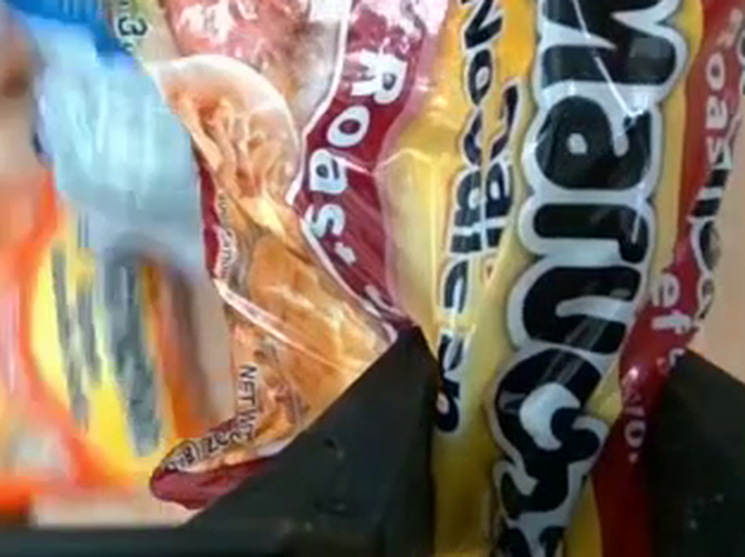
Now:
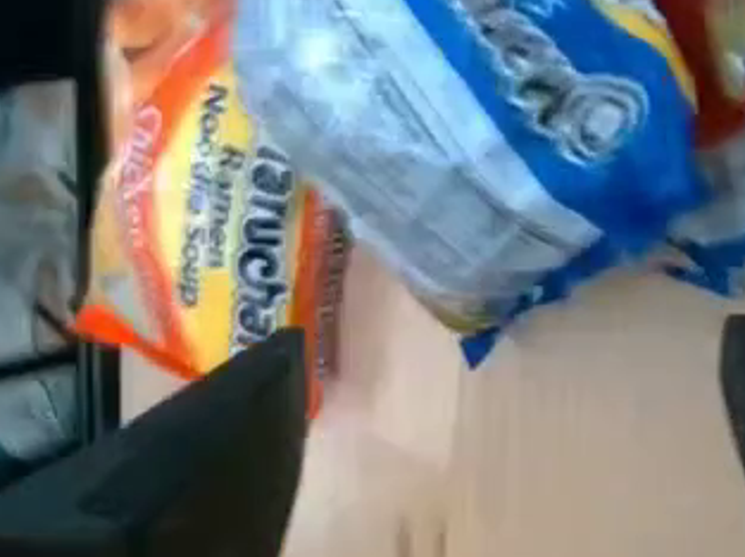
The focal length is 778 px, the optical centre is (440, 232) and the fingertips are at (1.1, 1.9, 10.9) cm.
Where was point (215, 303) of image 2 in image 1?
[106, 414]
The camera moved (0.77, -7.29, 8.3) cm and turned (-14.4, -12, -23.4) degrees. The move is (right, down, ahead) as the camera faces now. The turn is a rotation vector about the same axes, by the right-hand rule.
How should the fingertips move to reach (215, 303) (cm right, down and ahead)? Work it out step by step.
Match in image 1: (106, 414)
Lens distortion: small
With the camera's turn undone = (106, 414) rotated by (14.4, 12, 23.4) degrees = (281, 110)
Disparity in y = 110 − 303 = -193 px
Pixels from centre = 110 − 232 = -122 px
Depth = (focal length × move down − pixels from centre × move ahead) / disparity = (778 × (-7.29) − (-122) × 8.3) / (-193) = (-5671.62 − (-1012.6)) / (-193) = -4659.02 / (-193) = 24.1 cm
Right of the camera = (x − centre x) × depth / focal length = (215 − 440) × 24.1 / 778 = -7.0 cm
Down from the camera = (y − centre y) × depth / focal length = (303 − 232) × 24.1 / 778 = 2.2 cm
From the fingertips = (right, down, depth) − fingertips = (-7.0, 2.2, 24.1) − (1.1, 1.9, 10.9) = (-8.1, 0.3, 13.2) cm
Between the fingers? no
